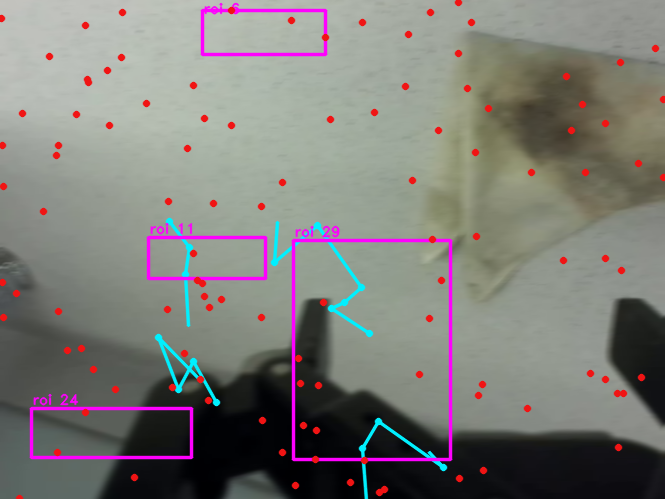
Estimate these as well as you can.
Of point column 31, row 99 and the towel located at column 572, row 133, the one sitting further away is point column 31, row 99.
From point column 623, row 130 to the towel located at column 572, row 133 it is 2.9 cm.
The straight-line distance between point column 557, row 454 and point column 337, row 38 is 32.2 cm.
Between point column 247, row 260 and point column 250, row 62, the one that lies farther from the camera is point column 247, row 260.
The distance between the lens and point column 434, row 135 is 37.1 cm.
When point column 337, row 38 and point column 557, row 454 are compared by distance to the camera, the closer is point column 557, row 454.
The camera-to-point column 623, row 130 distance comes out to 31.3 cm.
